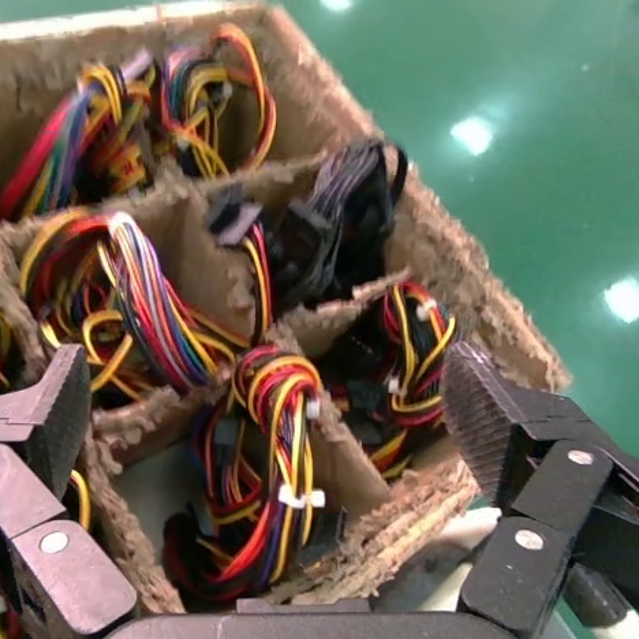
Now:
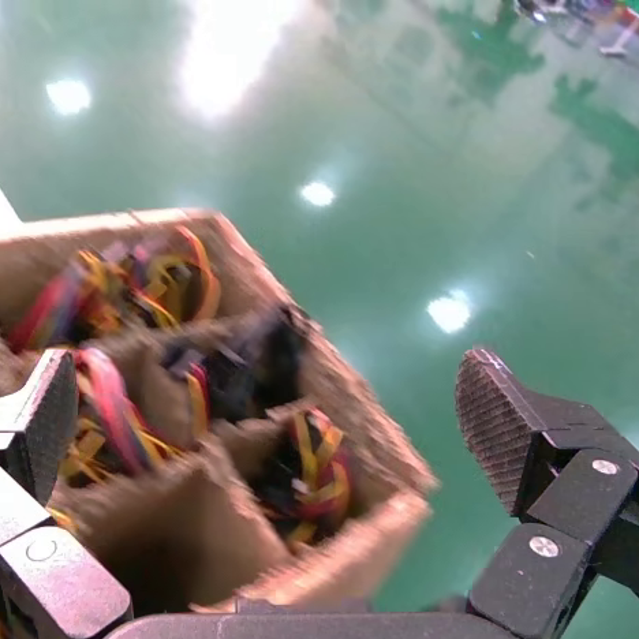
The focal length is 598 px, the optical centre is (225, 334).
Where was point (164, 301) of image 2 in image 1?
[203, 131]
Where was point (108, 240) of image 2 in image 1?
[120, 45]
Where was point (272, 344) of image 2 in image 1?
[356, 199]
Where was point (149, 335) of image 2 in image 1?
[188, 185]
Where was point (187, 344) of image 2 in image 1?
[240, 199]
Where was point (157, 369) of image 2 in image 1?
[202, 234]
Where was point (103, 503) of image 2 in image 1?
[139, 424]
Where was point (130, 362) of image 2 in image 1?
[163, 223]
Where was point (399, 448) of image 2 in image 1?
[522, 336]
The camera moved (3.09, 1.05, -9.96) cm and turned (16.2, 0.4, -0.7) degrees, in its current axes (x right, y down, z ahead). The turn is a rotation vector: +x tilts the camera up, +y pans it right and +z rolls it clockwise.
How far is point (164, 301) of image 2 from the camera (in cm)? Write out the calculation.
Same point in image 1: (203, 131)
Lens distortion: small
Corrected for the turn = (203, 131) rotated by (-16.2, -0.4, 0.7) degrees = (201, 307)
Parallax in x = 201 - 164 = 37 px
Pixels from centre = 201 - 225 = -24 px
Depth = (focal length * move right - pixels from centre * move ahead) / parallax = (598 * 3.09 - (-24) * (-9.96)) / 37 = (1847.82 - 239.04) / 37 = 1608.78 / 37 = 43.5 cm
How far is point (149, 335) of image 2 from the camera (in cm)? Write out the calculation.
Same point in image 1: (188, 185)
Lens distortion: small
Corrected for the turn = (188, 185) rotated by (-16.2, -0.4, 0.7) degrees = (186, 357)
Parallax in x = 186 - 149 = 37 px
Pixels from centre = 186 - 225 = -39 px
Depth = (focal length * move right - pixels from centre * move ahead) / parallax = (598 * 3.09 - (-39) * (-9.96)) / 37 = (1847.82 - 388.44) / 37 = 1459.38 / 37 = 39.4 cm
